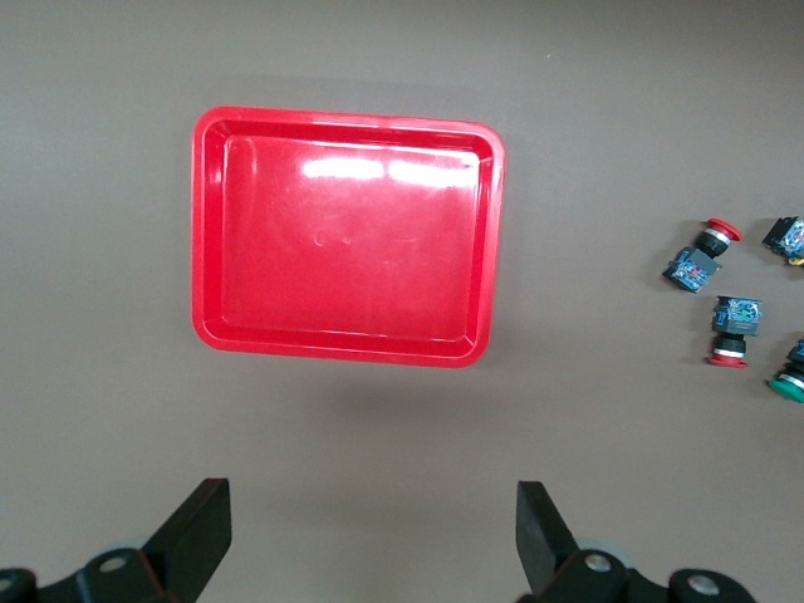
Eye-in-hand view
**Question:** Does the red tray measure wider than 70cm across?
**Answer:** No.

